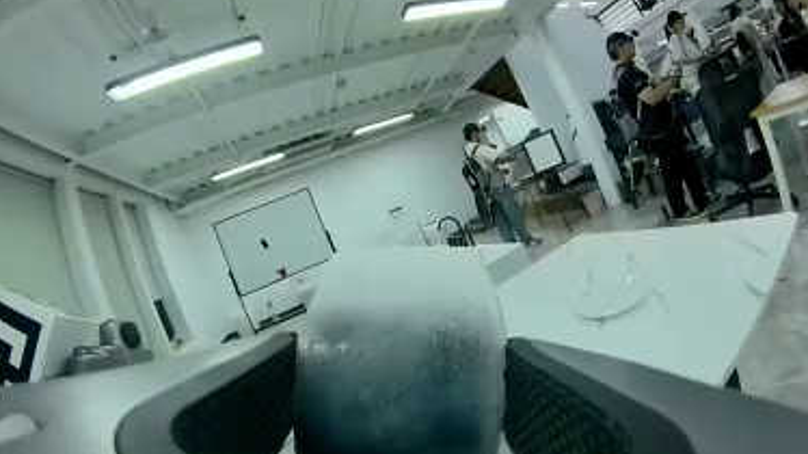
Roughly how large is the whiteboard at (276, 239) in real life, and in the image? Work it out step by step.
Actual size ≈ 121.6 cm
Edges: (227, 260), (321, 221)
Size in the image = sqrt((321 - 227)^2 + (260 - 221)^2) = 102 px
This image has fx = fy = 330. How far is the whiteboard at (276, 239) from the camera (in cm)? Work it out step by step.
Distance from the camera = focal length * actual size / size in the image = 330 * 121.6 / 102 = 393.4 cm
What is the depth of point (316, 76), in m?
3.392
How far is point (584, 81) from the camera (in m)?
4.197
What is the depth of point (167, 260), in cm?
426.1
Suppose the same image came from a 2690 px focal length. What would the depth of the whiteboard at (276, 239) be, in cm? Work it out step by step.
Distance from the camera = focal length * actual size / size in the image = 2690 * 121.6 / 102 = 3206.9 cm
